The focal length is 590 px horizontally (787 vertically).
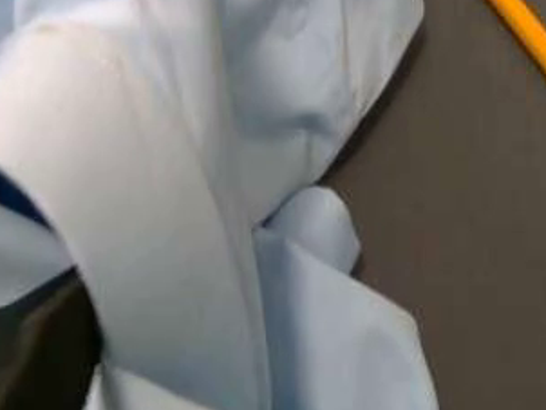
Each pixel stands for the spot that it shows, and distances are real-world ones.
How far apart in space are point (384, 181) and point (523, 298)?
0.232ft

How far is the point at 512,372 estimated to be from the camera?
0.214 meters

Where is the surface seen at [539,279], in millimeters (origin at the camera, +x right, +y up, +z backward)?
(109, -23, -235)

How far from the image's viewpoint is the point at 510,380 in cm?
21.3

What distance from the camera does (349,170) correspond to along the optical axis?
26.7 centimetres

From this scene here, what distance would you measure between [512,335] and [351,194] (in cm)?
8.0

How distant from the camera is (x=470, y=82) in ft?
0.975

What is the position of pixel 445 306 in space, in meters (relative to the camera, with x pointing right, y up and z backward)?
(0.069, -0.030, -0.230)

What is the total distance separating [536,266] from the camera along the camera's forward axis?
23.8 centimetres

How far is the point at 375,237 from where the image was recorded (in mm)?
248

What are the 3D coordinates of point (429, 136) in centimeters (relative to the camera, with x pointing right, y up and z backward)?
(7.4, 2.4, -27.9)

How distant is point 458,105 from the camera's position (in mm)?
289

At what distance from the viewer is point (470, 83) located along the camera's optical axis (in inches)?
11.69

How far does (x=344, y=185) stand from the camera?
26.2 centimetres
